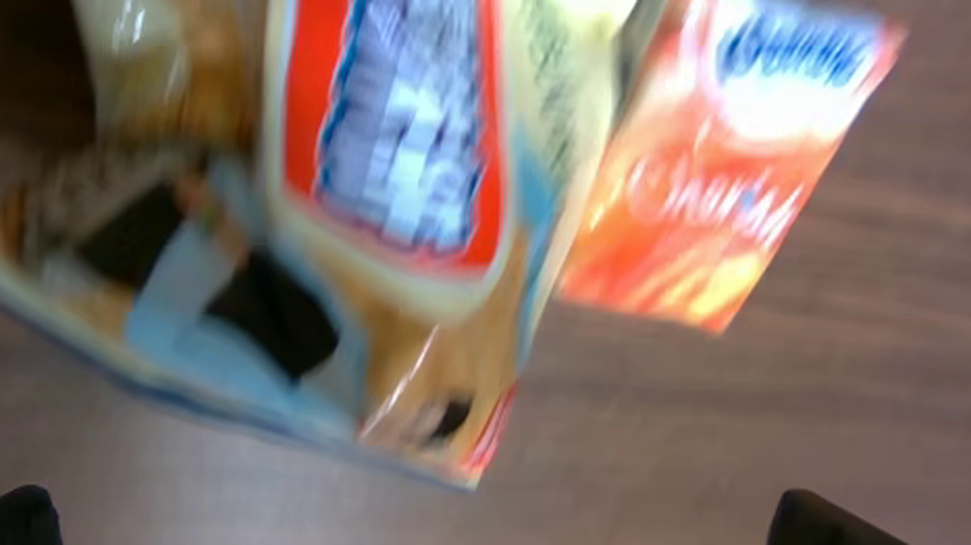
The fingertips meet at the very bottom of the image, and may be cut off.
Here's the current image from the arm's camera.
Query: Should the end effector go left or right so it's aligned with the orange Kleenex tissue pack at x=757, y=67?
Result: Right.
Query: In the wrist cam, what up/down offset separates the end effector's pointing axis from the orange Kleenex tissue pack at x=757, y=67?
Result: Up 0.053 metres.
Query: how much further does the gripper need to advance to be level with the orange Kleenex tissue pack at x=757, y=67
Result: 0.068 metres.
